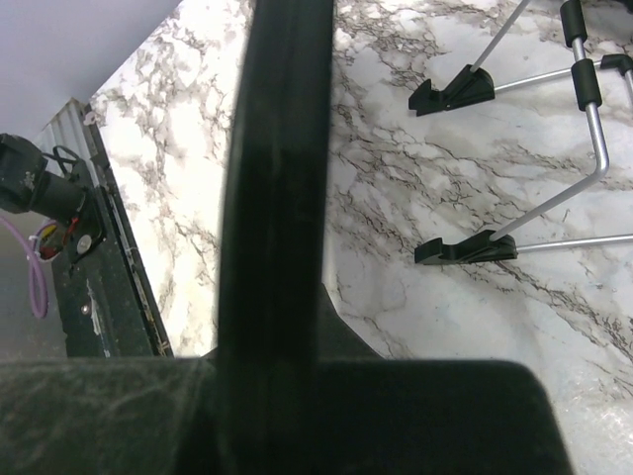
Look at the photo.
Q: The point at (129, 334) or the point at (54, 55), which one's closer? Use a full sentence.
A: Of the point at (54, 55) and the point at (129, 334), the shallower in depth is the point at (129, 334).
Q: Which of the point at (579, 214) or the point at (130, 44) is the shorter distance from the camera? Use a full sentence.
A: Between the point at (579, 214) and the point at (130, 44), the lens is nearest to the point at (579, 214).
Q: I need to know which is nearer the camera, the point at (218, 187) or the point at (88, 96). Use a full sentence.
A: Between the point at (218, 187) and the point at (88, 96), the lens is nearest to the point at (218, 187).
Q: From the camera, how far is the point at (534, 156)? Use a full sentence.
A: In this image, the depth of the point at (534, 156) is roughly 313 millimetres.
